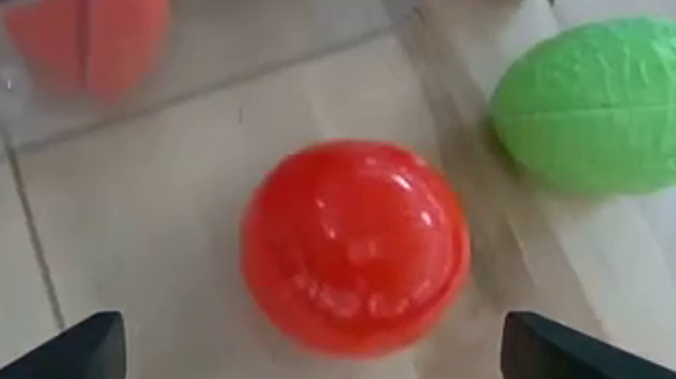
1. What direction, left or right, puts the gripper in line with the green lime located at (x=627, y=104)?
right
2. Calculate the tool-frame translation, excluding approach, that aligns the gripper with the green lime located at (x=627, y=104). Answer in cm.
right 7.8 centimeters, up 2.6 centimeters
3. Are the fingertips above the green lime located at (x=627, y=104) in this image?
no
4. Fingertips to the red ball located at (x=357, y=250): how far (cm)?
4.3 centimeters
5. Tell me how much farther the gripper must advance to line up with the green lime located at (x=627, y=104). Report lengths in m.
0.070 meters
